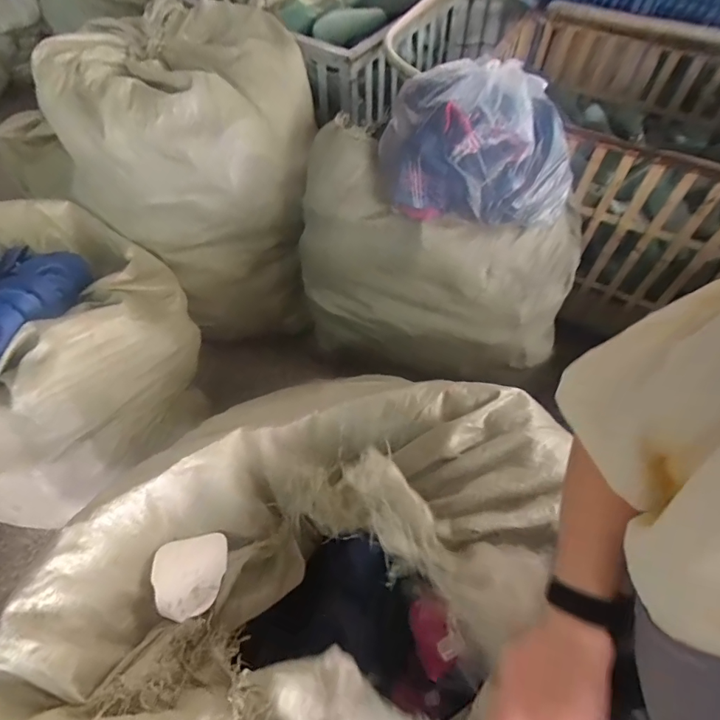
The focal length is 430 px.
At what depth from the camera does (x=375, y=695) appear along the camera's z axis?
0.45 meters

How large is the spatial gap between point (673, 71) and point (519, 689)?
1.73 meters

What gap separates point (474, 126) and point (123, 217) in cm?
97.6

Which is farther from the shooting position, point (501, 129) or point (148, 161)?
point (148, 161)

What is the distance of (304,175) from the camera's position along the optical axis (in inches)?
41.58

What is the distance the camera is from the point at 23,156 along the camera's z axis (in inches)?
73.12

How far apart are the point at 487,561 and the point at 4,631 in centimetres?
61.0

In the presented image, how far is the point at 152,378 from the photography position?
1.06 m

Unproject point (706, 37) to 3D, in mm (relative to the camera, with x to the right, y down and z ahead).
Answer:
(820, -764, 1024)

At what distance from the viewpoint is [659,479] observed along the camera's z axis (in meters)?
0.34

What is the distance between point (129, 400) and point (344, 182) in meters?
0.73

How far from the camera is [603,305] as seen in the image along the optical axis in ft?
4.26

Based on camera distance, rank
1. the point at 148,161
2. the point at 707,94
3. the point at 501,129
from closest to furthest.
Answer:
1. the point at 501,129
2. the point at 148,161
3. the point at 707,94

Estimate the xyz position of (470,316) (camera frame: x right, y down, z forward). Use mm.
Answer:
(268, -107, 1051)

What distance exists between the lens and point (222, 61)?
1.13 m

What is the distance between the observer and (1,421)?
2.931 ft

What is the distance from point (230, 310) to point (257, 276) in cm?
14.9

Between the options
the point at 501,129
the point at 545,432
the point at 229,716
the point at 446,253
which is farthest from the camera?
the point at 446,253

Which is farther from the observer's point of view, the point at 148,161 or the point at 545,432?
the point at 148,161

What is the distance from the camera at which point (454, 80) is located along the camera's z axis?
0.89 m

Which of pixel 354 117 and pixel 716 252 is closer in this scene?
pixel 716 252

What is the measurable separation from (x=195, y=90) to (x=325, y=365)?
2.520ft

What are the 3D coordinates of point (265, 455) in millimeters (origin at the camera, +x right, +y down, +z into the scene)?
(-160, 162, 735)
